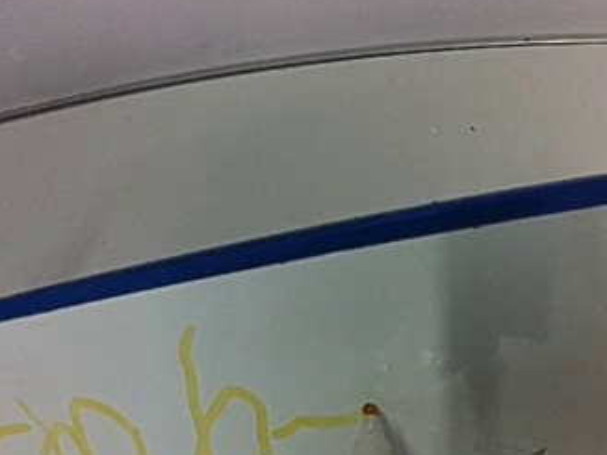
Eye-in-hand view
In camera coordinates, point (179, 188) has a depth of 49 cm.
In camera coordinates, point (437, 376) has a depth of 14 cm.
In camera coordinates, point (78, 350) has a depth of 16 cm.
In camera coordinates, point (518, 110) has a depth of 43 cm.
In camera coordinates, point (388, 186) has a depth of 42 cm.
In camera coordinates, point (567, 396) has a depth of 13 cm.
